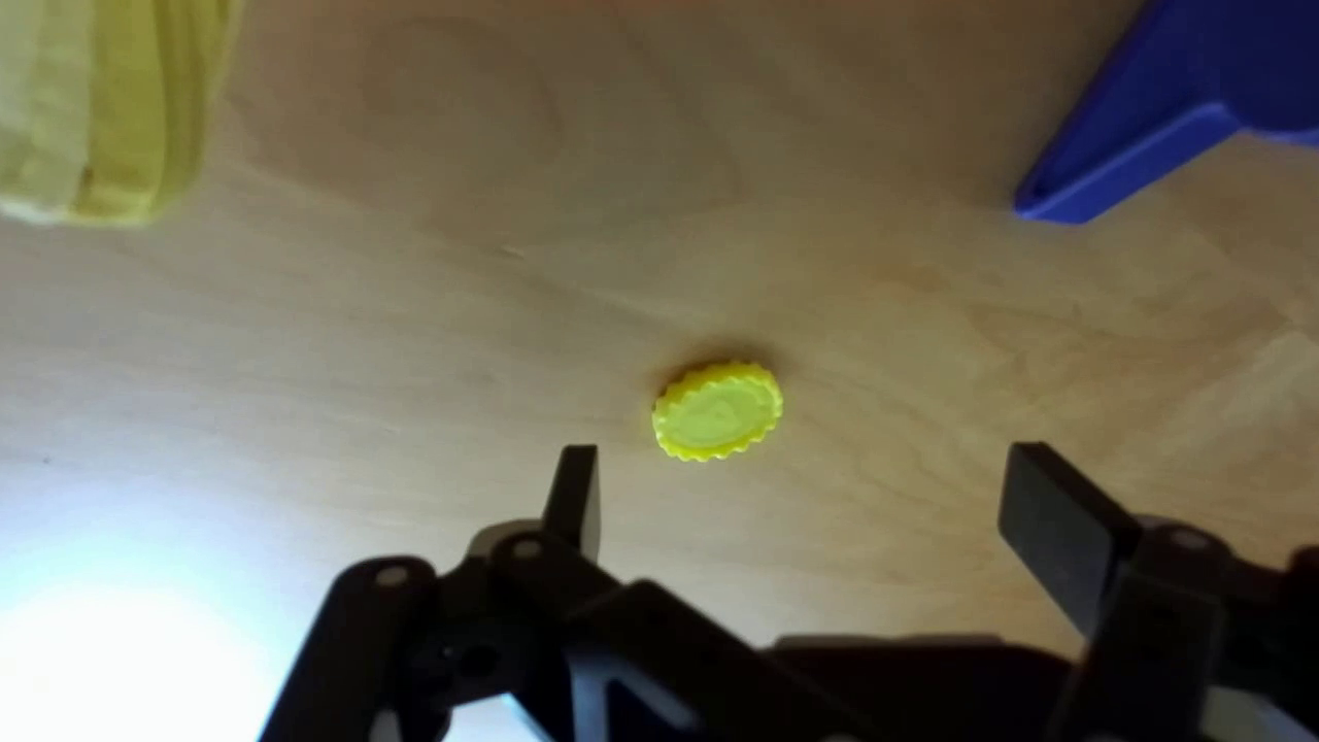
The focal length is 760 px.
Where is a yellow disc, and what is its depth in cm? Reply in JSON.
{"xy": [717, 412], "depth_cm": 17.8}
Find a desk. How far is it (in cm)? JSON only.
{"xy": [433, 340], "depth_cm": 14.6}
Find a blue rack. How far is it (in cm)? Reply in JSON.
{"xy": [1164, 114], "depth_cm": 12.7}
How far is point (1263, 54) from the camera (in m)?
0.112
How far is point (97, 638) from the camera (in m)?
0.194
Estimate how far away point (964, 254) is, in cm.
16.5
